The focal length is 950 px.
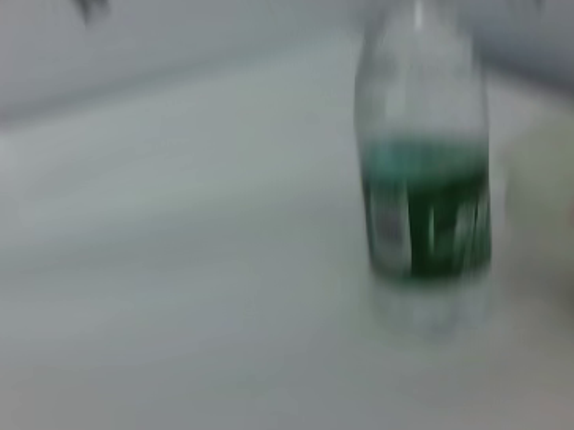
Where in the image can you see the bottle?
(424, 169)

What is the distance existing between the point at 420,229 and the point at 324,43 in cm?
52.0

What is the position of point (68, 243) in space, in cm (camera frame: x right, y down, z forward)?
(-13.8, 1.8, 59.8)

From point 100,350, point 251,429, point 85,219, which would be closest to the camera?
point 251,429

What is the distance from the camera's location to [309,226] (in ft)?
1.90

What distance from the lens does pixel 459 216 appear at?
0.43 metres

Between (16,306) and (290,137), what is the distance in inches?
10.18

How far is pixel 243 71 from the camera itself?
0.87 meters

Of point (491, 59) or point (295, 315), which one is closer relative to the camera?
point (295, 315)

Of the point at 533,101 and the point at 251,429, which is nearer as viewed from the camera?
the point at 251,429

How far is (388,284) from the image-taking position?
1.478 feet

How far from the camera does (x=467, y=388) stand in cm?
42.2

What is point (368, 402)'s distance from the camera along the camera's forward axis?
42.1 cm

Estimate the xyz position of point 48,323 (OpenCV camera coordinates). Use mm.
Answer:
(-129, 59, 513)

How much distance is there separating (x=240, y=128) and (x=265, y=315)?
0.28m

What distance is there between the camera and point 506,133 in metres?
0.67

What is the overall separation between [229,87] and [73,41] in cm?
14.0

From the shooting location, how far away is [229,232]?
22.99 inches
